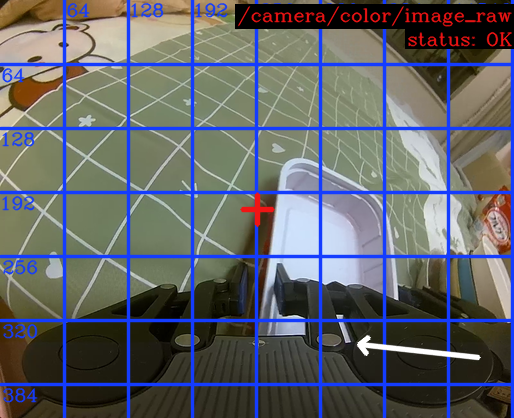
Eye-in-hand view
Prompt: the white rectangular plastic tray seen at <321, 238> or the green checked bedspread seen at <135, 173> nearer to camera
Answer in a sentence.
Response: Of the green checked bedspread seen at <135, 173> and the white rectangular plastic tray seen at <321, 238>, the one nearer the lens is the green checked bedspread.

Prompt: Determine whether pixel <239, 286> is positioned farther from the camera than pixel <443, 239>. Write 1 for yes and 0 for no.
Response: 0

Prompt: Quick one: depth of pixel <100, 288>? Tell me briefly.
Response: The distance from the camera to pixel <100, 288> is 10.4 cm.

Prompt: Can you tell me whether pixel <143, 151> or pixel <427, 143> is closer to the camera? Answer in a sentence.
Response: Pixel <143, 151> and pixel <427, 143> differ in depth, and the closer of them is pixel <143, 151>.

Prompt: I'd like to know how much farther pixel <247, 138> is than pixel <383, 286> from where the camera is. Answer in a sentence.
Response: Relative to the camera, pixel <247, 138> is deeper than pixel <383, 286> by 5.1 cm.

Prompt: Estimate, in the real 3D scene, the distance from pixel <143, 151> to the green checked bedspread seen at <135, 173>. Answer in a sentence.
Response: A string stretched from pixel <143, 151> to the green checked bedspread seen at <135, 173> would measure 2.2 cm.

